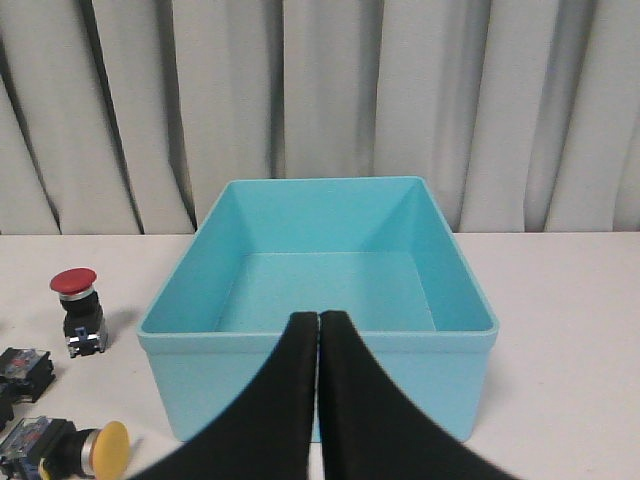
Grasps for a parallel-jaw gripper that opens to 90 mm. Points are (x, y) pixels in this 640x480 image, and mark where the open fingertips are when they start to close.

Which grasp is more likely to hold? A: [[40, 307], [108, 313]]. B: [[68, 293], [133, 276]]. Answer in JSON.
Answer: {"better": "A", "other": "slips"}

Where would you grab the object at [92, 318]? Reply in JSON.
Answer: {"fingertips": [[44, 315], [115, 295]]}

